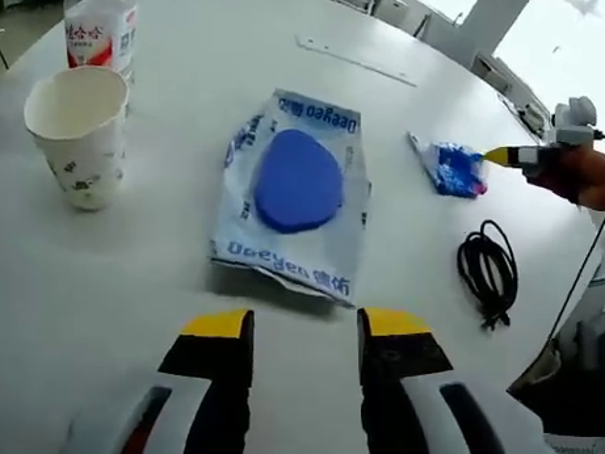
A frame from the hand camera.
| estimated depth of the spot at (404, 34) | 856 mm |
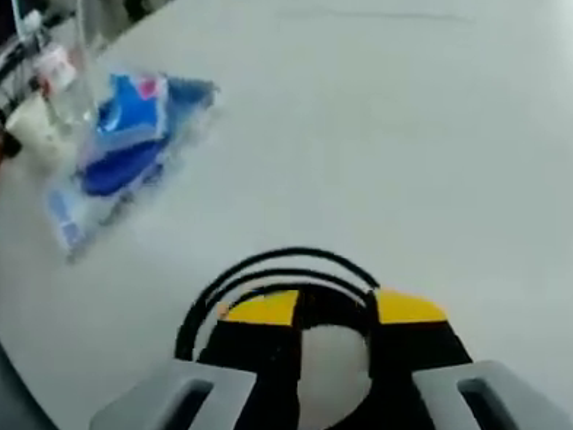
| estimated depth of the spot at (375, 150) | 215 mm |
